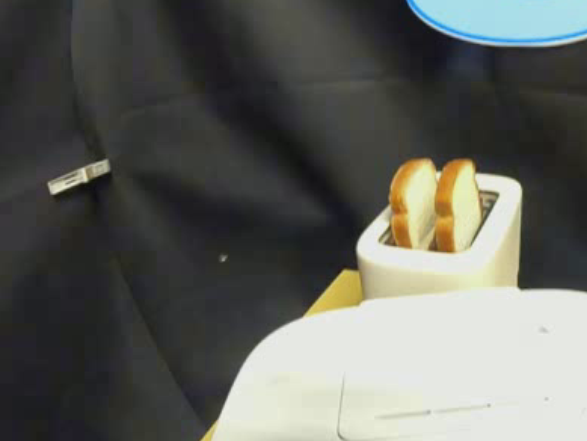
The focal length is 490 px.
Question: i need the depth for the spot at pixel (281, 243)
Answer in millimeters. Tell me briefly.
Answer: Relative to the camera, the spot at pixel (281, 243) sits at a depth of 780 millimeters.

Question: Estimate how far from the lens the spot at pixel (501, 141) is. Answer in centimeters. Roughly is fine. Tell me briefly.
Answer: The distance from the camera to the spot at pixel (501, 141) is 54 centimeters.

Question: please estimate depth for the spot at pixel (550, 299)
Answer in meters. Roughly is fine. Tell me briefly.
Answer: Seen from the camera, the spot at pixel (550, 299) lies at a depth of 0.28 meters.

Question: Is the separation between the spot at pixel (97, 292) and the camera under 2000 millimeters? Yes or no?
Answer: yes

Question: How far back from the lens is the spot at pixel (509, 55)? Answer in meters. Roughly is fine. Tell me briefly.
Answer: The range from the camera to the spot at pixel (509, 55) is 0.49 meters.

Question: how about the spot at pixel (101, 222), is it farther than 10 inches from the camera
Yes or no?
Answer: yes

